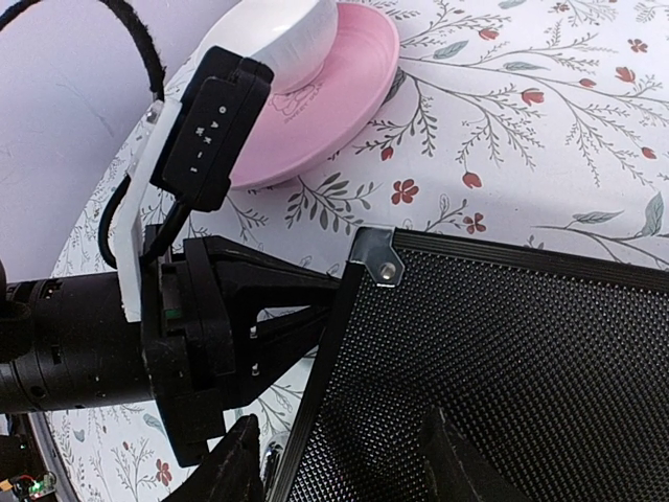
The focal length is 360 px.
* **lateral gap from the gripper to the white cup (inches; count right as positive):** -1.2
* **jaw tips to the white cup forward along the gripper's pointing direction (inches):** 6.8
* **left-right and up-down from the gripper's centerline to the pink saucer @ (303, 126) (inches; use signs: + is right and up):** [-0.9, 2.5]
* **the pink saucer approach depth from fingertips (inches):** 7.6
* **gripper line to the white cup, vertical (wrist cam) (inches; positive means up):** 4.9
